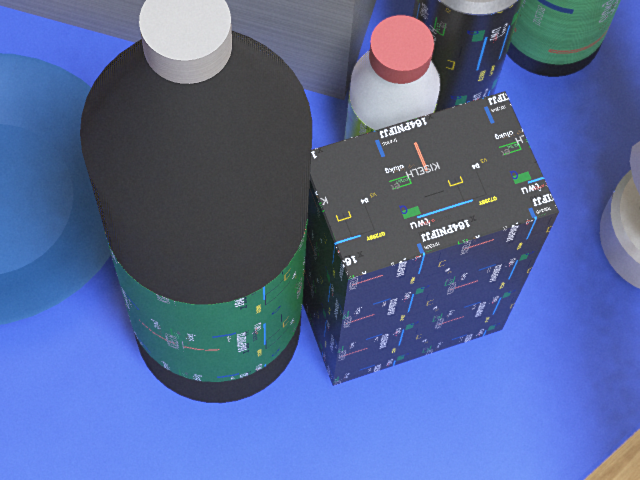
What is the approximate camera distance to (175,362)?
0.680m

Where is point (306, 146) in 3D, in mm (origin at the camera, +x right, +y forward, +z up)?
(-5, 531, 35)

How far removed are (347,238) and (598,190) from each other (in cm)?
24.0

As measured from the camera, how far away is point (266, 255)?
564 millimetres

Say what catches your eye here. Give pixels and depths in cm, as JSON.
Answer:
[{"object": "bottle", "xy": [203, 197], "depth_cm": 50.9}]

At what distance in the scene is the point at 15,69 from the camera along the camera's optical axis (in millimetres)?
783

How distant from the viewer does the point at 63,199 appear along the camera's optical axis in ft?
2.529

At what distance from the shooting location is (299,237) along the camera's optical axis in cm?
59.2

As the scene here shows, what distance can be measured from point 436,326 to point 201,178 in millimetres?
233

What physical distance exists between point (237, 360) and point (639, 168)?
0.218m

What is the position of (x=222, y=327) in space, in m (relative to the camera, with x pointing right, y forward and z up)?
(-0.043, 0.621, -0.038)

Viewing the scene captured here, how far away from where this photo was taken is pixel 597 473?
136.3 cm

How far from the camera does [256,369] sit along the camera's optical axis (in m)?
0.698

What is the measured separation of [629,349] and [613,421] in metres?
0.041

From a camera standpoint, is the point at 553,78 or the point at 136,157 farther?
the point at 553,78

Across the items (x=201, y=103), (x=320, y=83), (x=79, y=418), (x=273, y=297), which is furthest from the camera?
(x=320, y=83)

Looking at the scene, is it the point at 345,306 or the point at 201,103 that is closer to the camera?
the point at 201,103

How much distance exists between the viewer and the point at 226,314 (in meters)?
0.606
